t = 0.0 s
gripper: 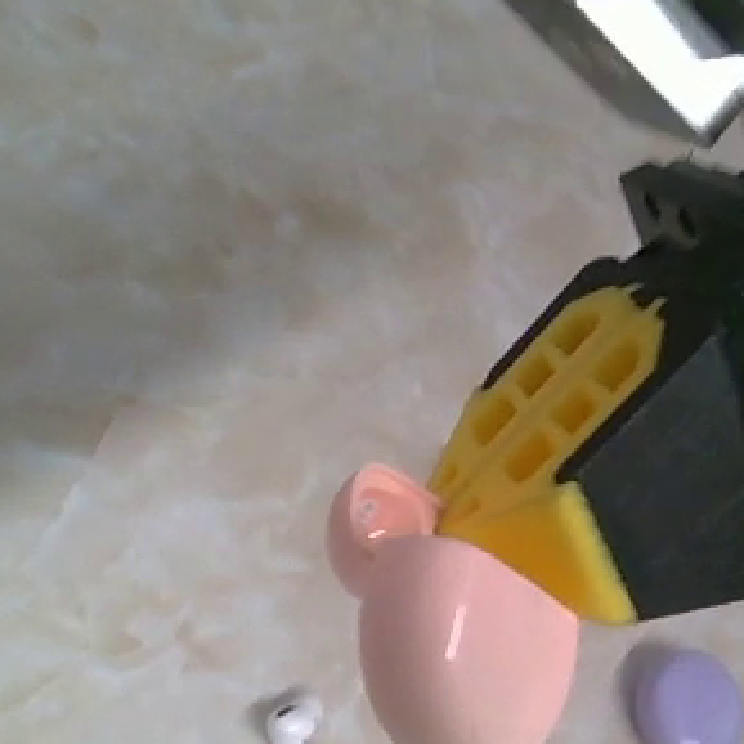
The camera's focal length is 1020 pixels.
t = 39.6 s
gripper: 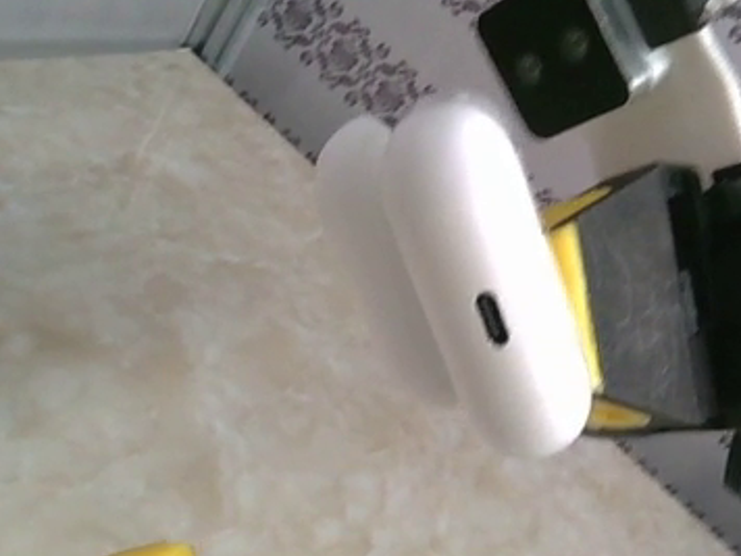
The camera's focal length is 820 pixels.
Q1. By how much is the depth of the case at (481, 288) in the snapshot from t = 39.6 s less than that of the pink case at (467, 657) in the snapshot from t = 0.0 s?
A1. 32 millimetres

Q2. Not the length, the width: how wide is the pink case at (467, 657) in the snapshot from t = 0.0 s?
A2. 30 millimetres

